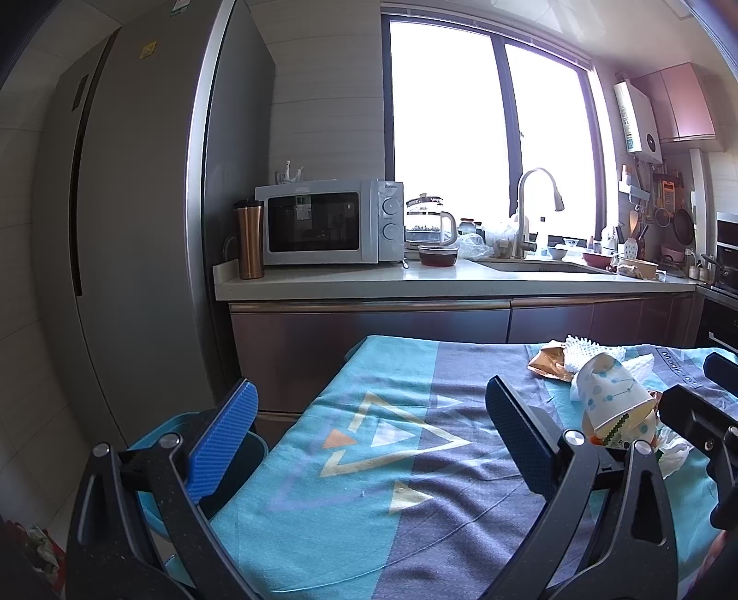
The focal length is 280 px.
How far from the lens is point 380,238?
84.7 cm

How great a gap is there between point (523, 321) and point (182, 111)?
1.031 m

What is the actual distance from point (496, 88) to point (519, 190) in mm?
686

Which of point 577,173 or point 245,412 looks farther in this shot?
point 577,173

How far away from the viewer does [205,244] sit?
60.8 cm

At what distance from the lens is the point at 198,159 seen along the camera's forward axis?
1.724ft

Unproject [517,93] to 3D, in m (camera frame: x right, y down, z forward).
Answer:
(0.855, -1.201, 1.165)

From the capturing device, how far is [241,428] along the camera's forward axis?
9.2cm

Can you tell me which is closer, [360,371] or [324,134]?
[360,371]

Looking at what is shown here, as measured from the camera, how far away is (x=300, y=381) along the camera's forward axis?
2.359 ft

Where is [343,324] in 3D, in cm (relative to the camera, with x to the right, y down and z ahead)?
(-6.7, 6.3, 68.4)

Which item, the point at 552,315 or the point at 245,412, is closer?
the point at 245,412

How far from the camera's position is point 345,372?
406mm

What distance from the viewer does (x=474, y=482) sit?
203 millimetres

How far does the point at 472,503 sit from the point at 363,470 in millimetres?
103

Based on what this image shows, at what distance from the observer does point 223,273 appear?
66.3 cm

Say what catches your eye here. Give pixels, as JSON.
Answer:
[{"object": "blue bin", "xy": [162, 434]}]

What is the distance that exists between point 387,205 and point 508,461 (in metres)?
0.750
